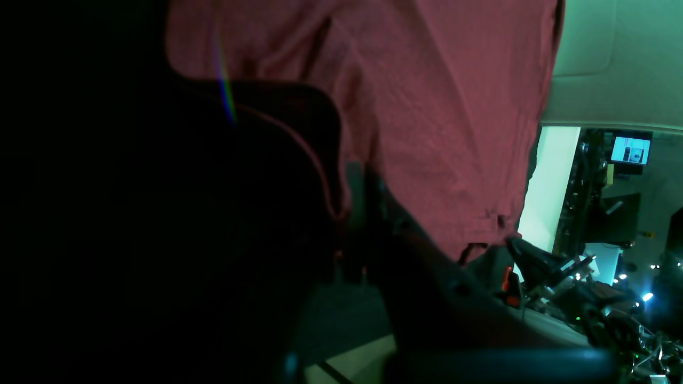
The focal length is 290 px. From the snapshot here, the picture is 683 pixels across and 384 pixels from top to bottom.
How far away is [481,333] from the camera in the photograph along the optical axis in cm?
5.6

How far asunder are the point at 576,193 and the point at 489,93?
136.5 centimetres

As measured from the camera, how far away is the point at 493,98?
1.203ft

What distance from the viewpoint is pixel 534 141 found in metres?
0.58

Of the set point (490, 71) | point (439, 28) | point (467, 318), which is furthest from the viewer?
point (490, 71)

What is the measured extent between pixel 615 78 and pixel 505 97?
331mm

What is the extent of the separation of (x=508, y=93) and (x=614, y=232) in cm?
146.4

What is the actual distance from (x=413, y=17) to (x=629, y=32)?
1.948 ft

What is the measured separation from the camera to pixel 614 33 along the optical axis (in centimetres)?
54.2

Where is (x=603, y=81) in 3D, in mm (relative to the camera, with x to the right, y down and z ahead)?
(497, -220, 554)

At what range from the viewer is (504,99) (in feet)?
1.33

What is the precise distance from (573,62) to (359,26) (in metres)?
0.62

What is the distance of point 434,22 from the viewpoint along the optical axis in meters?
0.22

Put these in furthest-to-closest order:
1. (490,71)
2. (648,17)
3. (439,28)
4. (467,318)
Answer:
(648,17)
(490,71)
(439,28)
(467,318)

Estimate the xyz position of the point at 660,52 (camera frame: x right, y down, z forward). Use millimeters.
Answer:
(558, -254, 501)

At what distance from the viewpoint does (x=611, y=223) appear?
138.0 cm

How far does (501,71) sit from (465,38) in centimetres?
13.0

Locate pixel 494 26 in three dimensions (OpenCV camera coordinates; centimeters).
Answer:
(17.2, -19.6, 33.5)

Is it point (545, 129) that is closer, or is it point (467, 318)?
point (467, 318)

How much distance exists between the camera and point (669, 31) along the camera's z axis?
49.3 cm

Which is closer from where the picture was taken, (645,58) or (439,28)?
(439,28)

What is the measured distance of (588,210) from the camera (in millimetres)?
1371

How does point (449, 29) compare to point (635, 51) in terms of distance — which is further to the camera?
point (635, 51)
